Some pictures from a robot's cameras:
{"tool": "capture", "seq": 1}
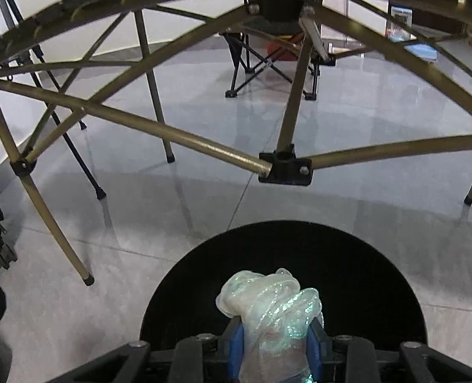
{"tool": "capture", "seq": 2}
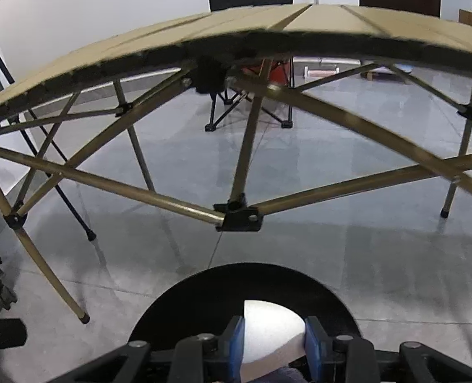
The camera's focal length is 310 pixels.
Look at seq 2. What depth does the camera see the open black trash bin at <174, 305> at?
31.0 centimeters.

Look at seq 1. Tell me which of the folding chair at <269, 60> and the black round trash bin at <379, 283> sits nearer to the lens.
The black round trash bin.

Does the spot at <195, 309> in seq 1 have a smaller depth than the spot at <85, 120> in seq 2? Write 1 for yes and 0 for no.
1

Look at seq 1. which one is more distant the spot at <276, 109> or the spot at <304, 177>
The spot at <276, 109>.

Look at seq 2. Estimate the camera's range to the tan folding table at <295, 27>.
15.4 centimeters.

